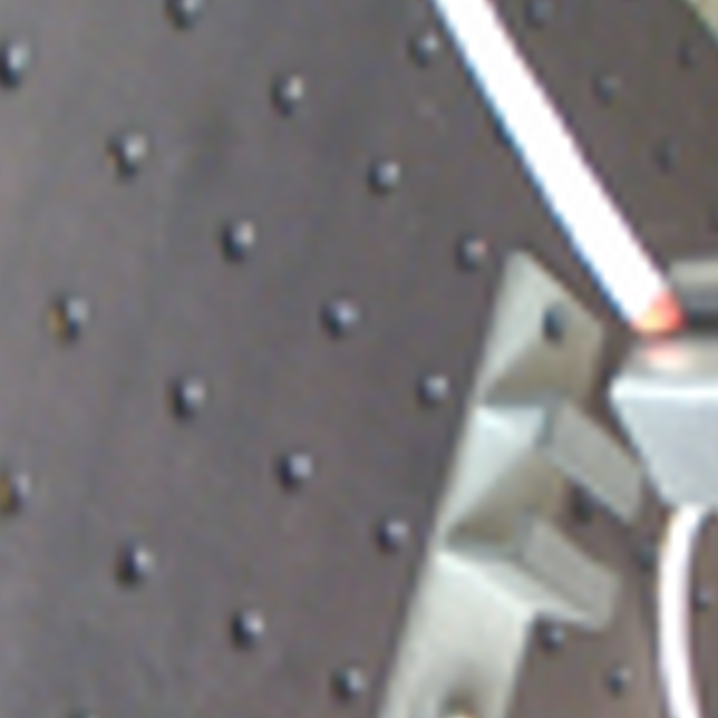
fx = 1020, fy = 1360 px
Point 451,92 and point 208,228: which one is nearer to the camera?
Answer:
Point 208,228 is nearer the lens.
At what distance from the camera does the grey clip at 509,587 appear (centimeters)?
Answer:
I'd say 21.1 cm.
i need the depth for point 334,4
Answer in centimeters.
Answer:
Its depth is about 20.3 cm.
